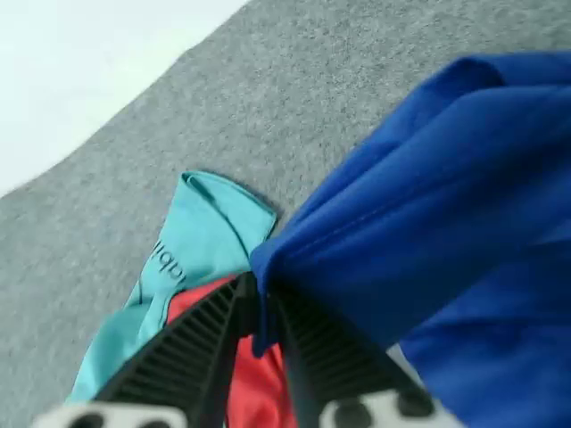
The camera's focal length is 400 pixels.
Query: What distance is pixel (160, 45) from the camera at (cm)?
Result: 45.5 centimeters
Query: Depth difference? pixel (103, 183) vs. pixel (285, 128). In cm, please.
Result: 10.3 centimeters
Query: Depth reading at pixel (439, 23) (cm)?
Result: 32.7 centimeters
